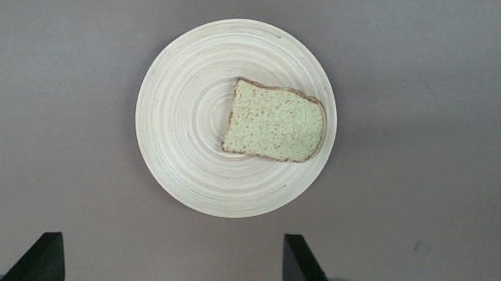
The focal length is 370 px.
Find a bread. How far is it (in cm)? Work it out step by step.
Pixel: (275, 123)
Edges: (229, 113), (325, 134)
Size in the image = √((325 - 229)² + (134 - 113)²) = 98 px
Actual size ≈ 14.5 cm
Distance = focal length · actual size / size in the image = 370 · 14.5 / 98 = 54.7 cm
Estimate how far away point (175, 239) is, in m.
0.634
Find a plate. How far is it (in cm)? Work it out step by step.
Pixel: (190, 80)
Edges: (140, 144), (332, 92)
Size in the image = √((332 - 140)² + (144 - 92)²) = 199 px
Actual size ≈ 30.1 cm
Distance = focal length · actual size / size in the image = 370 · 30.1 / 199 = 56.0 cm
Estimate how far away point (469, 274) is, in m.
0.623
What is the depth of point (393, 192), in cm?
60.9
